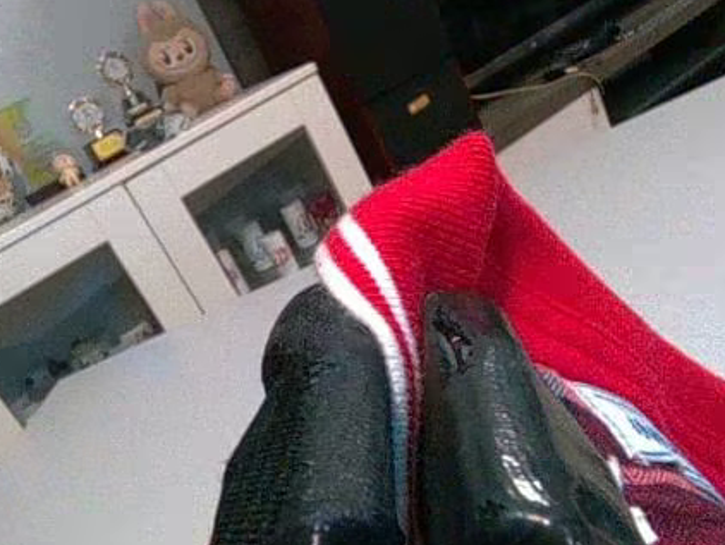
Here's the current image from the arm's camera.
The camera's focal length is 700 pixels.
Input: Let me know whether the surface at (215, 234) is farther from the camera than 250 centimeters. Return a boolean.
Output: false
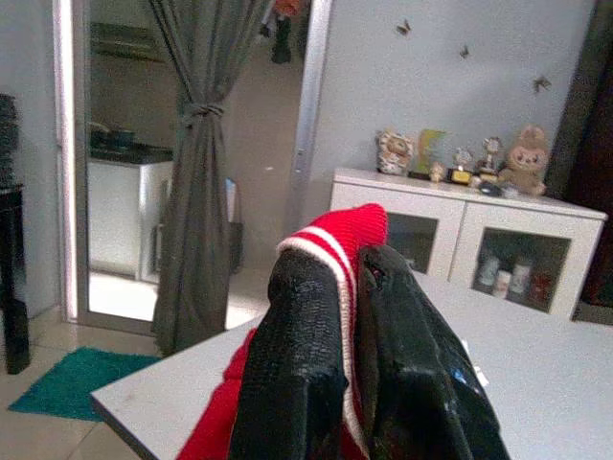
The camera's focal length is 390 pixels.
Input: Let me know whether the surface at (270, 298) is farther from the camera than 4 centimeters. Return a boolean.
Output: true
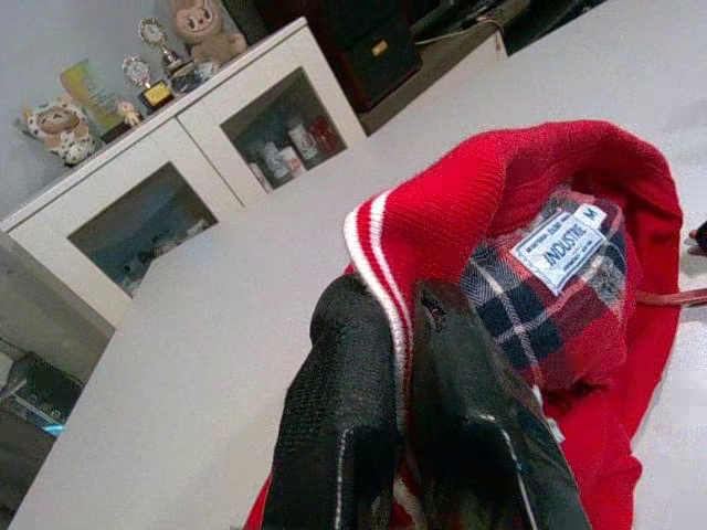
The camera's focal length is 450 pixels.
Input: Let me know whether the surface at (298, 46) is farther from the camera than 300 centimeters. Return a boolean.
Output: false
